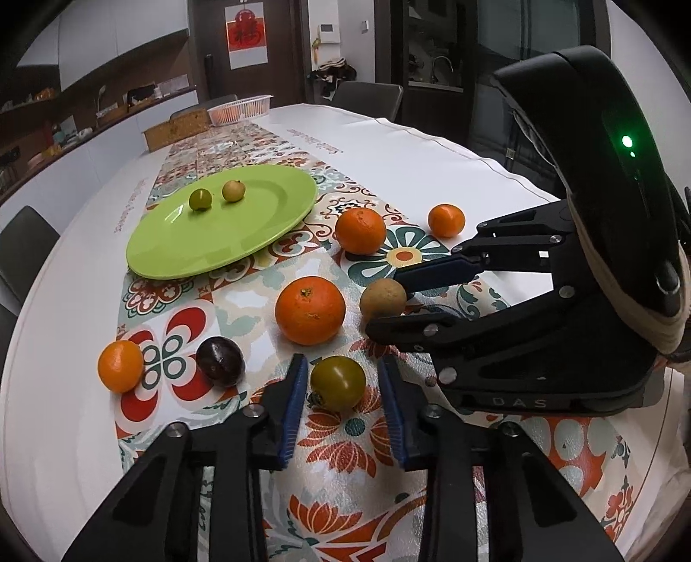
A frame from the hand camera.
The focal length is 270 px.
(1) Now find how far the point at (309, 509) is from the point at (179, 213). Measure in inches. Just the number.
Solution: 12.8
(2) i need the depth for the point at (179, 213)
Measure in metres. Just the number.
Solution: 0.271
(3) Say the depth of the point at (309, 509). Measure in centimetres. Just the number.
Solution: 9.3
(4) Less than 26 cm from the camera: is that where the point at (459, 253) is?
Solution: yes
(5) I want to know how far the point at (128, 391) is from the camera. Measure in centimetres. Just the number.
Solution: 13.0
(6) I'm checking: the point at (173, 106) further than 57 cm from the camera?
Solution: yes
